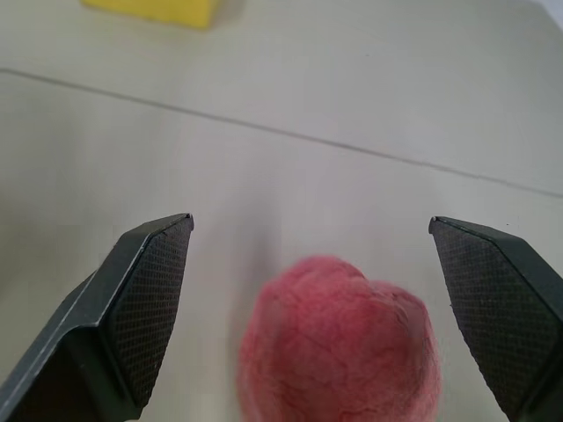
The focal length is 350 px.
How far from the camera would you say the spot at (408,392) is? ~93 mm.
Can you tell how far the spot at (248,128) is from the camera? ~219 mm.
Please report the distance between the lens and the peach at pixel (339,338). ~98 mm.
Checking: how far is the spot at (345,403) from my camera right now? ~91 mm.
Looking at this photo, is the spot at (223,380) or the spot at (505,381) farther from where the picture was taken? The spot at (223,380).
